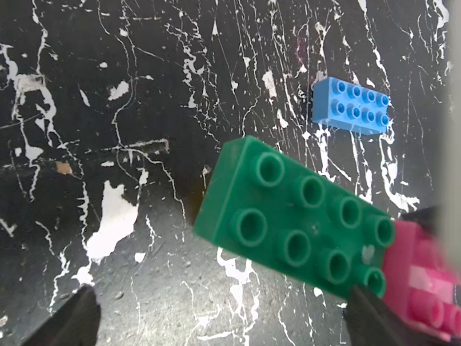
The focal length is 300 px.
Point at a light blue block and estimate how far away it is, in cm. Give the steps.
Location: (348, 107)
Endpoints: (313, 97), (387, 115)
Span in pixels = sqrt((387 - 313)^2 + (115 - 97)^2) = 76 px
True span: about 6.5 cm
Distance = focal length * true span / span in pixels = 300 * 6.5 / 76 = 25.7 cm
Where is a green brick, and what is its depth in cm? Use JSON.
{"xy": [274, 212], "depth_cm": 8.7}
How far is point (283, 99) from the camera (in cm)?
23.7
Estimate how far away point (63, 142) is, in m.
0.170
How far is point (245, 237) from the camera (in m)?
0.082
